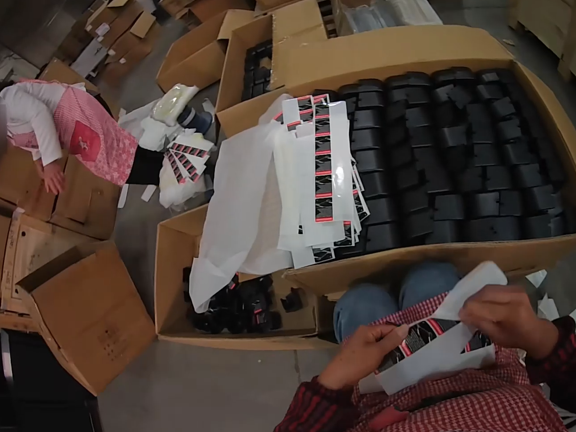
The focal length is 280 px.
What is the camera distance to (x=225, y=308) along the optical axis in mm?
977

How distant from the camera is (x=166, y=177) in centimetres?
108.9

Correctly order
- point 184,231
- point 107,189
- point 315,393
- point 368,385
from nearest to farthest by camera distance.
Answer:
point 315,393, point 368,385, point 184,231, point 107,189

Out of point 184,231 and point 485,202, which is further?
point 184,231

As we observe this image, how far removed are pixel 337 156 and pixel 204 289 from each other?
15.80 inches

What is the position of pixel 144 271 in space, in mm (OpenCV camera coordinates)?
(-892, 328, 1503)

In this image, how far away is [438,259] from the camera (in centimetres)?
44.4

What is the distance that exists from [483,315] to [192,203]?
1106mm

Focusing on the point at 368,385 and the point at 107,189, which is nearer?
the point at 368,385

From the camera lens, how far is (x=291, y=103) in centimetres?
67.6

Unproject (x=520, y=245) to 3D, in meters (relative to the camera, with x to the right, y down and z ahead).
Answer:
(0.428, 0.045, 0.368)

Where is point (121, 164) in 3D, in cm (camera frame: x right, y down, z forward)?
(-76.7, -25.0, 108.4)

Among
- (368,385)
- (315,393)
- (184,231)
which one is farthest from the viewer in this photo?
(184,231)

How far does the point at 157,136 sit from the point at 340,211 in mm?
1607

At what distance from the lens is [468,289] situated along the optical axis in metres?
0.306

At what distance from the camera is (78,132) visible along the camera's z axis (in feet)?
2.891

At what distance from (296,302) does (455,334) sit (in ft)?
2.333

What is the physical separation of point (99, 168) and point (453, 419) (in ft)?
4.585

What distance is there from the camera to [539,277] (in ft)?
1.991

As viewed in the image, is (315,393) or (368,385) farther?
(368,385)

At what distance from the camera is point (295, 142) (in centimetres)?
61.8

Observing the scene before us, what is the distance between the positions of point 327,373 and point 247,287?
799mm

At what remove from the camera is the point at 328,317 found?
657 millimetres
